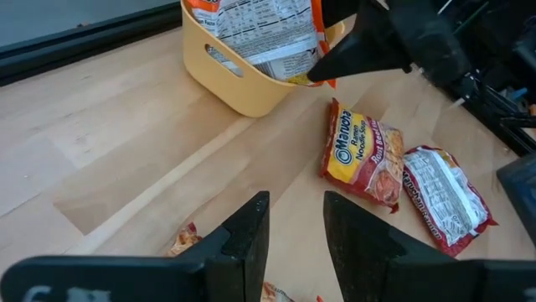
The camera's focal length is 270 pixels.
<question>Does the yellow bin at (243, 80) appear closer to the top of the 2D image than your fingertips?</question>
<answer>Yes</answer>
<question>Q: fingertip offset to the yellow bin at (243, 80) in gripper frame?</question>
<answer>Left: 3.8 centimetres, up: 3.2 centimetres, forward: 18.2 centimetres</answer>
